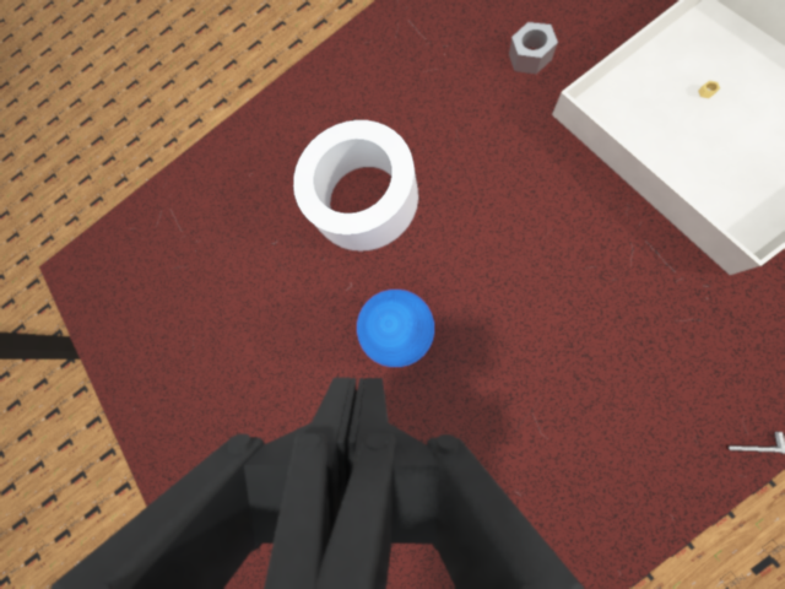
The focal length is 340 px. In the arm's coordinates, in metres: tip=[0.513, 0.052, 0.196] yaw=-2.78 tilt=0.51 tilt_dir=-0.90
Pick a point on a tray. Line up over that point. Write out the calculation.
Tray: pixel (694, 129)
Spot straight below the gripper: (418, 377)
Gap right in the image: about 0.259 m
Gap up in the image: about 0.226 m
Image right, in the arm's axes = (cos(yaw), sin(yaw)) = (cos(-2.78), sin(-2.78)) = (-0.935, -0.354)
Image up, in the arm's axes = (-sin(yaw), cos(yaw)) = (0.354, -0.935)
Move = gap right * image right + gap up * image up = 0.259 * (-0.935, -0.354) + 0.226 * (0.354, -0.935) = (-0.162, -0.303) m
Target = tip + move = (0.513, 0.052) + (-0.162, -0.303) = (0.351, -0.251) m
Distance to move = sqrt((-0.162)^2 + (-0.303)^2) = 0.344 m
Lined up before the move (within 0.02 m)? 0.344 >= 0.02, so no
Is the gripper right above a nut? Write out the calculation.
Nut: pixel (532, 39)
Spot straight below the gripper: (418, 377)
Gap right in the image: about 0.124 m
Gap up in the image: about 0.342 m
Image right, in the arm's axes = (cos(yaw), sin(yaw)) = (cos(-2.78), sin(-2.78)) = (-0.935, -0.354)
Image up, in the arm's axes = (-sin(yaw), cos(yaw)) = (0.354, -0.935)
Move = gap right * image right + gap up * image up = 0.124 * (-0.935, -0.354) + 0.342 * (0.354, -0.935) = (0.005, -0.364) m
Target = tip + move = (0.513, 0.052) + (0.005, -0.364) = (0.518, -0.312) m
Distance to move = sqrt(0.005^2 + (-0.364)^2) = 0.364 m
Lined up (within 0.02 m)? 0.364 >= 0.02, so no
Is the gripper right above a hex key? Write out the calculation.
Hex key: pixel (762, 448)
Spot straight below the gripper: (418, 377)
Gap right in the image: about 0.262 m
Gap up in the image: about -0.050 m
Image right, in the arm's axes = (cos(yaw), sin(yaw)) = (cos(-2.78), sin(-2.78)) = (-0.935, -0.354)
Image up, in the arm's axes = (-sin(yaw), cos(yaw)) = (0.354, -0.935)
Move = gap right * image right + gap up * image up = 0.262 * (-0.935, -0.354) + (-0.050) * (0.354, -0.935) = (-0.263, -0.046) m
Target = tip + move = (0.513, 0.052) + (-0.263, -0.046) = (0.250, 0.006) m
Distance to move = sqrt((-0.263)^2 + (-0.046)^2) = 0.267 m
Lined up (within 0.02 m)? 0.267 >= 0.02, so no
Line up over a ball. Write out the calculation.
Ball: pixel (395, 328)
Spot straight below the gripper: (418, 377)
Gap right in the image: about -0.012 m
Gap up in the image: about 0.040 m
Image right, in the arm's axes = (cos(yaw), sin(yaw)) = (cos(-2.78), sin(-2.78)) = (-0.935, -0.354)
Image up, in the arm's axes = (-sin(yaw), cos(yaw)) = (0.354, -0.935)
Move = gap right * image right + gap up * image up = -0.012 * (-0.935, -0.354) + 0.040 * (0.354, -0.935) = (0.025, -0.033) m
Target = tip + move = (0.513, 0.052) + (0.025, -0.033) = (0.538, 0.019) m
Distance to move = sqrt(0.025^2 + (-0.033)^2) = 0.041 m
Lined up before the move (within 0.02 m)? 0.041 >= 0.02, so no
